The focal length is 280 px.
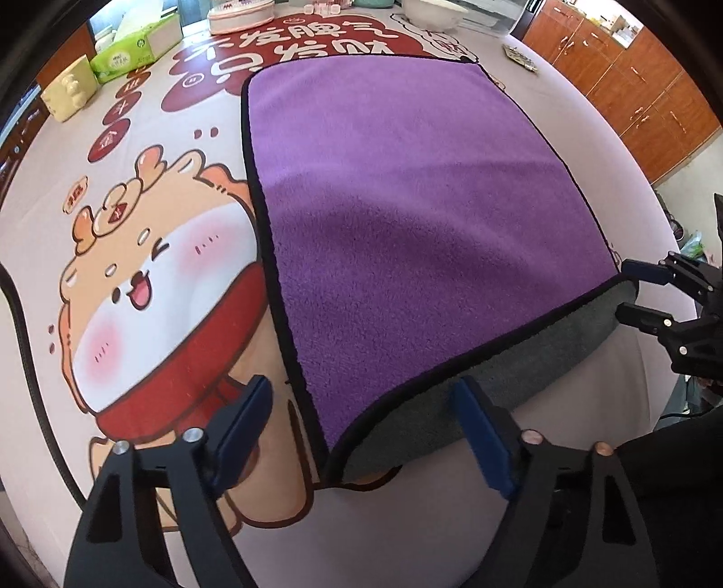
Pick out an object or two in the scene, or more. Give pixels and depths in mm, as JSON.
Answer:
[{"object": "cartoon animal", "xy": [149, 289], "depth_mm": 127}, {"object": "towel", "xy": [406, 217], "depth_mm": 152}]

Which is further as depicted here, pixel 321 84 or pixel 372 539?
pixel 321 84

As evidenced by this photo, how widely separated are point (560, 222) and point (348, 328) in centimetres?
19.2

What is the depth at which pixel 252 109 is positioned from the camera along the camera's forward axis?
0.163m

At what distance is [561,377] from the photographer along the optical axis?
14.7 centimetres

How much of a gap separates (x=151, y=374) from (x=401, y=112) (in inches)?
9.73

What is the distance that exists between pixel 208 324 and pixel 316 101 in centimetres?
18.0

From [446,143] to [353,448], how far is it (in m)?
0.206

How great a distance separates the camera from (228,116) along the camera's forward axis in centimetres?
16.5

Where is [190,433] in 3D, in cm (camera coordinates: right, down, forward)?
(-5.2, 3.9, 6.8)

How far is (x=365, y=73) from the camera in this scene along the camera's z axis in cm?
19.2

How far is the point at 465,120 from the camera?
0.624 feet

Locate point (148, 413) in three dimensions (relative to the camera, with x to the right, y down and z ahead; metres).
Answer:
(-0.114, 0.058, 0.110)

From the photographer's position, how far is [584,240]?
0.581 ft

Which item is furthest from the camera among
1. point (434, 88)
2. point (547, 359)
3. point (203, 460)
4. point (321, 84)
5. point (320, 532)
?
point (434, 88)

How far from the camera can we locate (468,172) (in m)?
0.171

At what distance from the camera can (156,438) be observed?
0.108 meters

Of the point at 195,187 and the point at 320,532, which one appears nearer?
the point at 320,532
